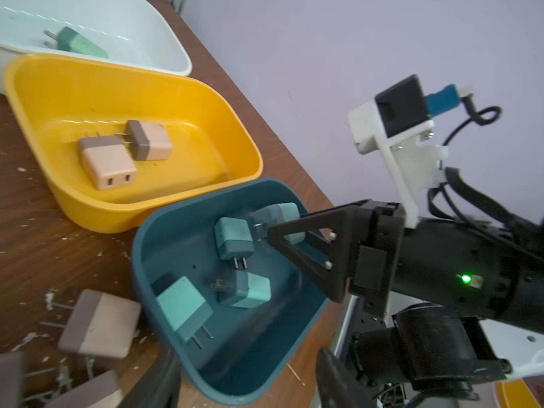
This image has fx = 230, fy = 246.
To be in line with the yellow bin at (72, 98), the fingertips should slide 7.1in to the left.
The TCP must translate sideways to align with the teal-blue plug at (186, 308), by 2.1in to the left.
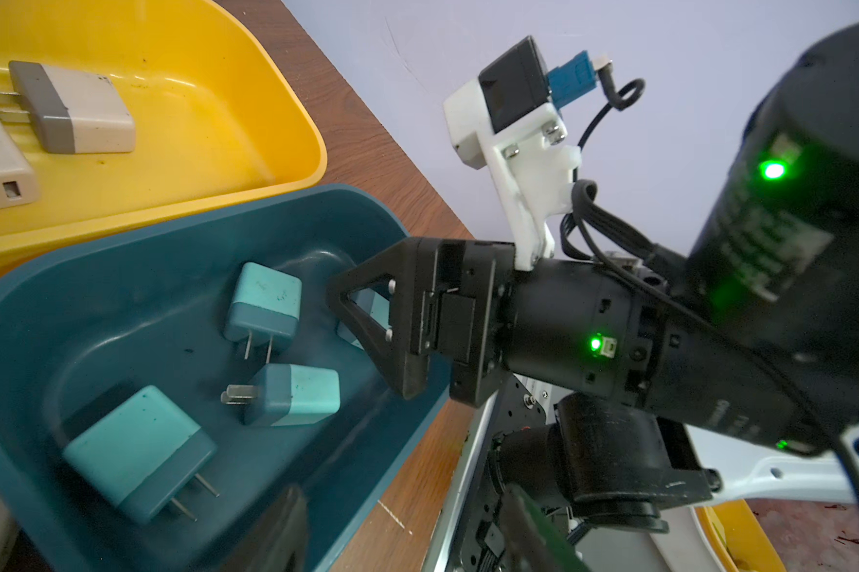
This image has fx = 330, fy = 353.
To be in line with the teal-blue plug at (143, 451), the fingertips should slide 4.4in to the left.
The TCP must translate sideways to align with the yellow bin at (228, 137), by 5.7in to the left.
